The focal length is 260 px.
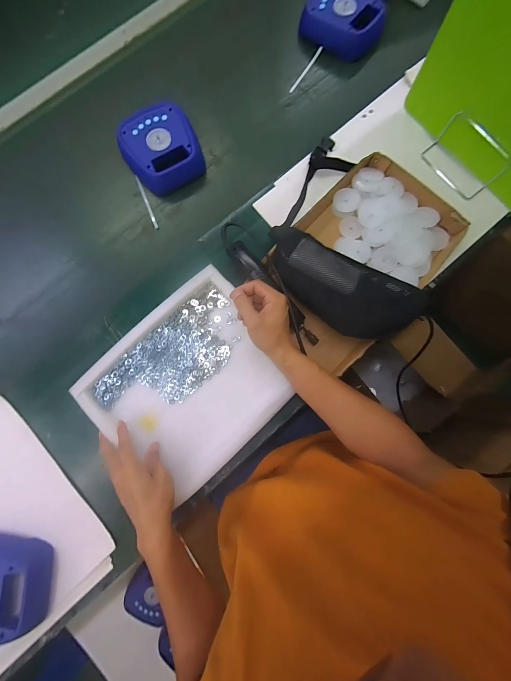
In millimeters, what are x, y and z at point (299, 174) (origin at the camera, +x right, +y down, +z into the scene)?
(97, -370, 572)

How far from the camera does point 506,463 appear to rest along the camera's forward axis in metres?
0.877

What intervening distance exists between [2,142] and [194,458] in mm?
837

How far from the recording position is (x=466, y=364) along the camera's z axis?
865 mm

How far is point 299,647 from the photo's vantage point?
0.213 m

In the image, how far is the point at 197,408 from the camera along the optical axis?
48.4 cm

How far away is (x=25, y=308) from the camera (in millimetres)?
537

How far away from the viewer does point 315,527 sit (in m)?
0.310

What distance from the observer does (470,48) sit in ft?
1.496

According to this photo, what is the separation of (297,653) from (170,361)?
40.7 cm

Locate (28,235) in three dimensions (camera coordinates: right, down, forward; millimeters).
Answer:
(-657, -304, 743)

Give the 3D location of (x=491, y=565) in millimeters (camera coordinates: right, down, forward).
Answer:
(193, 184, 211)

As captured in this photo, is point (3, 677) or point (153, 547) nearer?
point (153, 547)

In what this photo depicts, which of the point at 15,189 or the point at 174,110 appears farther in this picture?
the point at 15,189

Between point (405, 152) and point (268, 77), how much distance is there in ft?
1.460

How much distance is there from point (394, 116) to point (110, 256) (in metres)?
0.682

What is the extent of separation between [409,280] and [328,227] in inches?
7.75

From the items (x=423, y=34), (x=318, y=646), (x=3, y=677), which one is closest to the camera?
(x=318, y=646)

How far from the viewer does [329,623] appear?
0.714 feet

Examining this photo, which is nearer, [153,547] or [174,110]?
[153,547]

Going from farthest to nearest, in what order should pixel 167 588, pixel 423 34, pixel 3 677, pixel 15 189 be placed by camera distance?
pixel 15 189, pixel 423 34, pixel 3 677, pixel 167 588

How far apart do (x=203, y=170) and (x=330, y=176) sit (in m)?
0.280

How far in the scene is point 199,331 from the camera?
501mm
